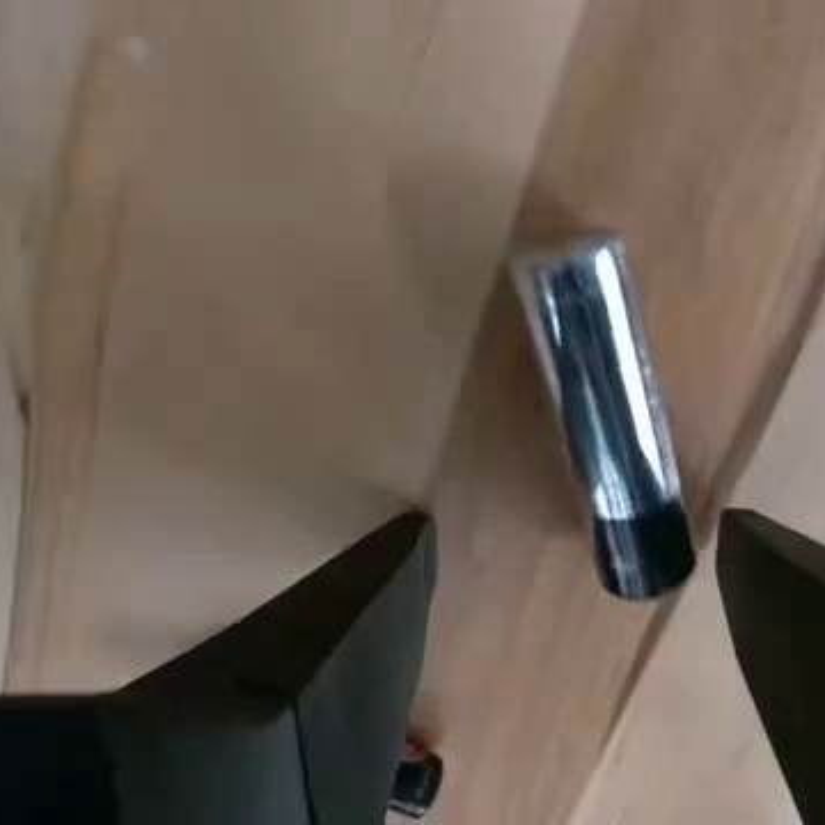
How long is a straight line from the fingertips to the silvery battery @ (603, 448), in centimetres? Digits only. 2.3
